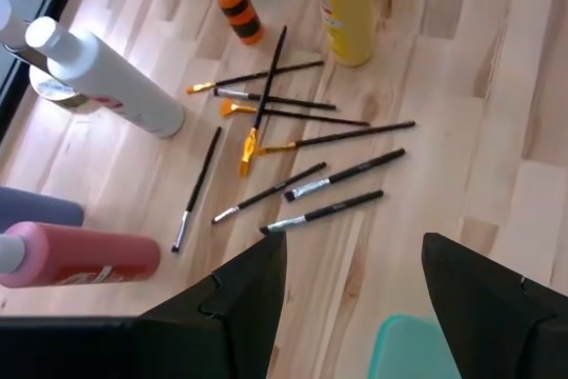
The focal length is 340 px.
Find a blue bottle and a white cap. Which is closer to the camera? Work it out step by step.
Blue bottle: pixel (12, 205), depth ≈ 33.2 cm
White cap: pixel (2, 246), depth ≈ 23.2 cm
Depths: 23.2 < 33.2
Answer: white cap
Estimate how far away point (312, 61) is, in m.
0.398
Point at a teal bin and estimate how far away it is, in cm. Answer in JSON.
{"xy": [411, 356], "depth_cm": 31.1}
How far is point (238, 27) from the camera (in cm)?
39.0
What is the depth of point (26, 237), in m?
0.249
